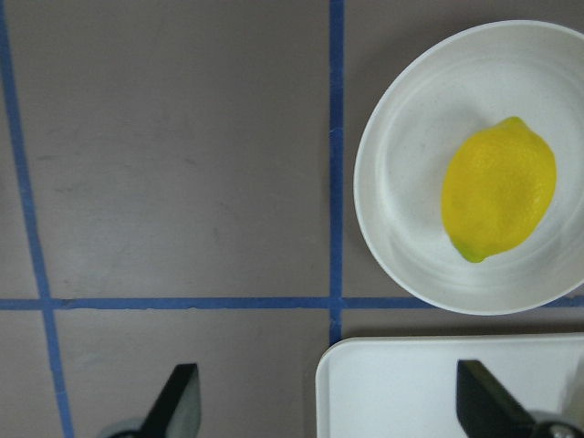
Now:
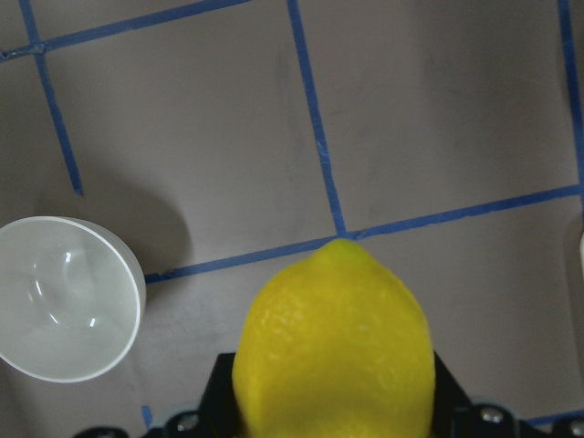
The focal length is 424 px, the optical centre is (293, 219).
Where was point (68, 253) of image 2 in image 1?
out of view
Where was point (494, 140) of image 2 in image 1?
[234, 229]
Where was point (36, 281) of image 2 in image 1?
out of view
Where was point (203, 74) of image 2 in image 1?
out of view
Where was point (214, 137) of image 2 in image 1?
out of view
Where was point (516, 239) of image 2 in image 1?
[250, 345]
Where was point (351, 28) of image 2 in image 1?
[69, 58]
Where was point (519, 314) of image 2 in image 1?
[247, 426]
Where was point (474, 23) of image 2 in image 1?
[221, 82]
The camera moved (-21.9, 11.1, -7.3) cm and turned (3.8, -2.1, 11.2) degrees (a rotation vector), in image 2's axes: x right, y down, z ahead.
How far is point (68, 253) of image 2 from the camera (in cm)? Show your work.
Same point in image 1: out of view, so can't triangulate
Depth ≈ 43.1 cm
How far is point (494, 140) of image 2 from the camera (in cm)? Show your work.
Same point in image 1: (234, 229)
Lens distortion: small
With the camera's turn undone = (234, 229) rotated by (-3.8, 2.1, -11.2) degrees = (255, 267)
Shift in x = 255 - 494 = -239 px
Pixels from centre = 255 - 293 = -38 px
Depth = (focal length × move right - pixels from centre × move ahead) / shift = (424 × (-21.9) - (-38) × (-7.3)) / (-239) = (-9285.6 - 277.4) / (-239) = -9563 / (-239) = 40.0 cm
